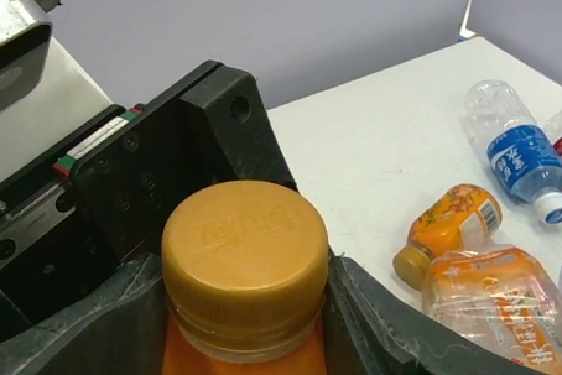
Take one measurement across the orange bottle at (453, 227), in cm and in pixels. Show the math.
True size ≈ 12.3 cm
Edges: (399, 276), (490, 195)
Size in pixels = sqrt((490 - 399)^2 + (276 - 195)^2) = 122 px
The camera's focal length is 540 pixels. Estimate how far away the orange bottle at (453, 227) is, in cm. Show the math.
Distance = focal length * true size / size in pixels = 540 * 12.3 / 122 = 54.4 cm
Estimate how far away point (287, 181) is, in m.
0.173
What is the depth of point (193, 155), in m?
0.166
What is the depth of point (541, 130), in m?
0.629
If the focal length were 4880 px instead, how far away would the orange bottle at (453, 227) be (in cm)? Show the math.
Distance = focal length * true size / size in pixels = 4880 * 12.3 / 122 = 492.0 cm
